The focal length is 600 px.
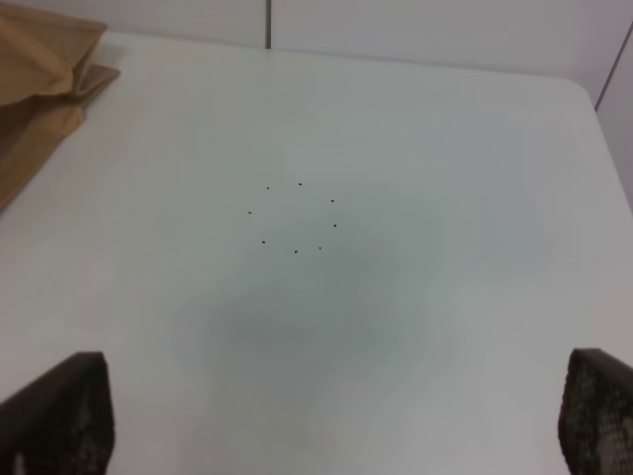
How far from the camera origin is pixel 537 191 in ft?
1.85

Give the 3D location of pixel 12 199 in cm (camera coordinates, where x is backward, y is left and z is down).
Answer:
(-51.7, 26.0, -3.3)

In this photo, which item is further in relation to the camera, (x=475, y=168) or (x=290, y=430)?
(x=475, y=168)

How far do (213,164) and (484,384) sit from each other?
30.6cm

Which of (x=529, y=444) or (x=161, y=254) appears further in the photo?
(x=161, y=254)

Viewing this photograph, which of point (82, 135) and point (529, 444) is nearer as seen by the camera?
point (529, 444)

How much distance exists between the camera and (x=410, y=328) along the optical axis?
45.4 cm

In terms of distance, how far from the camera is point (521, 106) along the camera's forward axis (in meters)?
0.65

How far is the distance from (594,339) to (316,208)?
24.5cm

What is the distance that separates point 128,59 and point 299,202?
283mm

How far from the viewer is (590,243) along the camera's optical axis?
1.715 ft

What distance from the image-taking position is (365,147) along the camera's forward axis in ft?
1.94

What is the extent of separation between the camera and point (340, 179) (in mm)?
558

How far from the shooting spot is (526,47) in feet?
2.23

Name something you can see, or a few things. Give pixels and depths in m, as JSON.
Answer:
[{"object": "bag", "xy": [41, 80], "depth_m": 0.578}]

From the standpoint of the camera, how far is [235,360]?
0.43m

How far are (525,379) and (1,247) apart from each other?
16.18 inches

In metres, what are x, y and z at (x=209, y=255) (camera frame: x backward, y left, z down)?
(-0.488, 0.089, 0.014)
